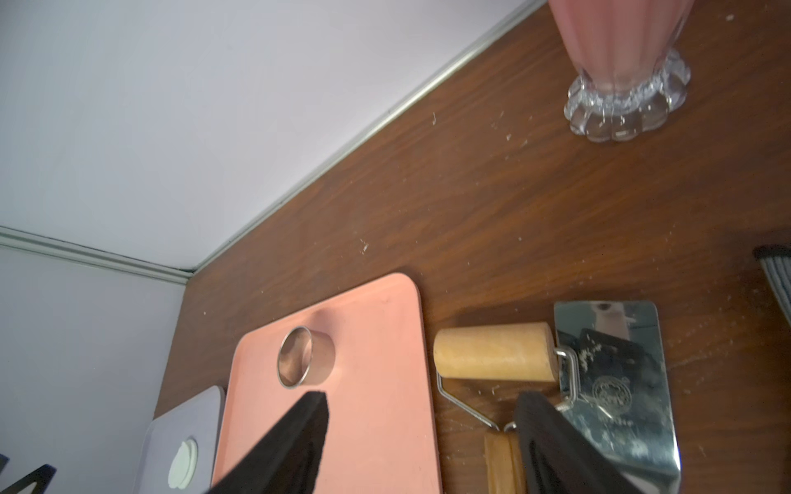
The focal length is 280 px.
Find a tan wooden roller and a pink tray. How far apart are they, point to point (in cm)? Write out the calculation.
Tan wooden roller: at (506, 352), depth ≈ 22.3 cm
Pink tray: at (380, 446), depth ≈ 28.8 cm
Gap in the image plane ≈ 15.7 cm
Depth gap = 28.8 - 22.3 = 6.5 cm
Total distance = sqrt(gap in the image plane^2 + depth gap^2) = sqrt(15.7^2 + 6.5^2) = 17.0 cm
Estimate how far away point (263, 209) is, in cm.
63.1
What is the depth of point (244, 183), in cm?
56.6
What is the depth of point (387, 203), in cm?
40.9
